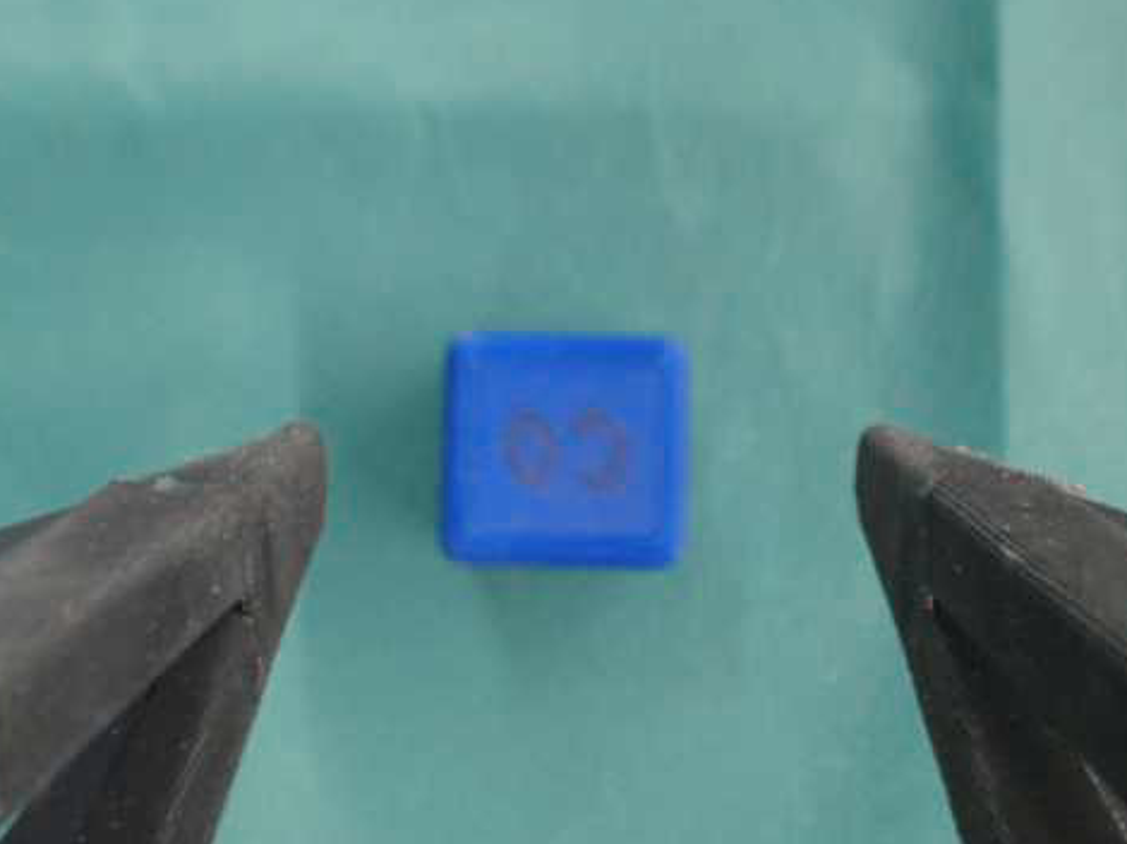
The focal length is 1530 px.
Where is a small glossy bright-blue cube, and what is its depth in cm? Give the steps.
Pixel: (559, 447)
Edges: (442, 448), (687, 452)
Size in the image = sqrt((687 - 442)**2 + (452 - 448)**2) = 245 px
Real size ~ 3.9 cm
Depth = focal length * real size / size in the image = 1530 * 3.9 / 245 = 24.4 cm
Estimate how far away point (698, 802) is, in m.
0.286
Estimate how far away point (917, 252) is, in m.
0.290
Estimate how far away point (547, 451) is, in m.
0.245
